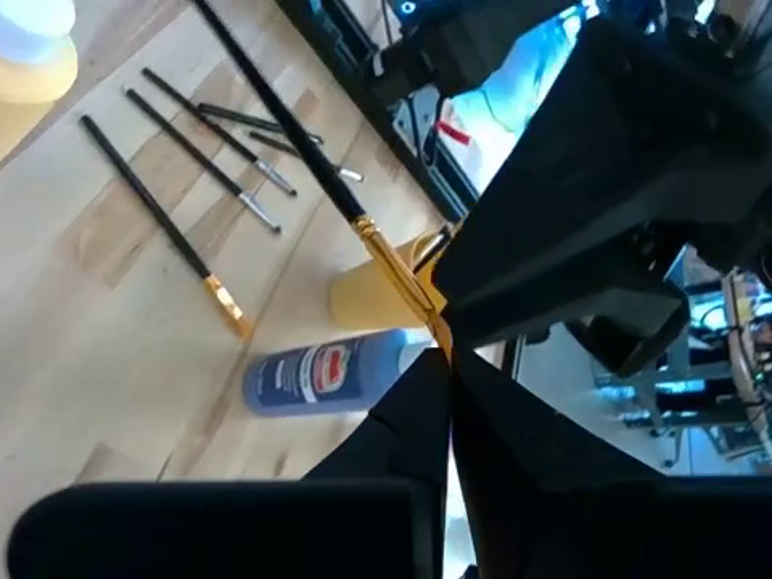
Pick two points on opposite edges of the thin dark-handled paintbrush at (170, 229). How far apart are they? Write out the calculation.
Real size ~ 18.1 cm
Opposite edges: (86, 116), (249, 334)
Size in pixels = sqrt((249 - 86)**2 + (334 - 116)**2) = 272 px
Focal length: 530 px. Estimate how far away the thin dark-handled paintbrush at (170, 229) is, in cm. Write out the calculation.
Depth = focal length * real size / size in pixels = 530 * 18.1 / 272 = 35.3 cm
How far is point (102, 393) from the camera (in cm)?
31.2
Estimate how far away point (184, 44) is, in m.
0.409
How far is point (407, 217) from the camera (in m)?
0.607
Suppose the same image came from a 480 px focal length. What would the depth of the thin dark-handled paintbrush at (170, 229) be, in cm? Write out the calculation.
Depth = focal length * real size / size in pixels = 480 * 18.1 / 272 = 31.9 cm
